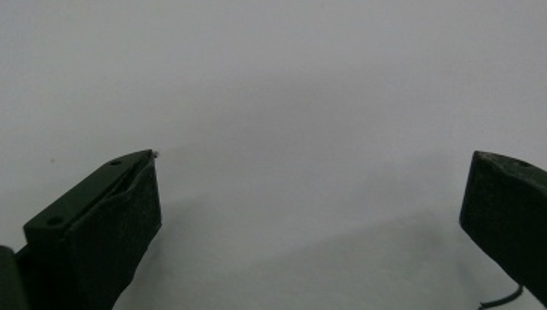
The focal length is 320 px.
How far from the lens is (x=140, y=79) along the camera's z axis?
13.7cm

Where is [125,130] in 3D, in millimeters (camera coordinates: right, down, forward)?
(-57, -10, 126)

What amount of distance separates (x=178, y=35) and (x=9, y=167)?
86 mm

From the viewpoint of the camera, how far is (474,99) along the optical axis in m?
0.130

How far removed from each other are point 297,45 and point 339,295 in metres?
0.104

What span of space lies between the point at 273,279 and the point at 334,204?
0.105ft

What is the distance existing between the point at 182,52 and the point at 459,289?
0.139 meters

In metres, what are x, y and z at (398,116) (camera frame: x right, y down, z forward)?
(0.049, -0.015, 0.127)

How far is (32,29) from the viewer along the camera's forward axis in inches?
6.02

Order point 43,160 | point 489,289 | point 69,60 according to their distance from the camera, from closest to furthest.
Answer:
point 489,289 < point 43,160 < point 69,60

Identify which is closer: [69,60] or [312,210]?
[312,210]

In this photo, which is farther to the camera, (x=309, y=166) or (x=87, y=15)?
(x=87, y=15)

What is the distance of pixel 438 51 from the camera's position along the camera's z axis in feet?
0.465

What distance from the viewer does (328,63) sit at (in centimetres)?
14.0

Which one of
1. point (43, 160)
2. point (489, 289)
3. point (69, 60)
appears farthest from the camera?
point (69, 60)

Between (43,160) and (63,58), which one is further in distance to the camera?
(63,58)

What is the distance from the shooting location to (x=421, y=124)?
0.126 metres

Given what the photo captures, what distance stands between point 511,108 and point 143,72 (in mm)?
153

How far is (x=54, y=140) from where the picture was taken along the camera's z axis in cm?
12.4

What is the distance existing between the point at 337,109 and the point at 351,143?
0.016m

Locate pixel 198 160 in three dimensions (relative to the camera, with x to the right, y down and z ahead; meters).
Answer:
(-0.028, 0.002, 0.121)

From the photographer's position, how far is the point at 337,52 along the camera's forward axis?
0.142m

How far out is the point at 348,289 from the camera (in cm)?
10.2
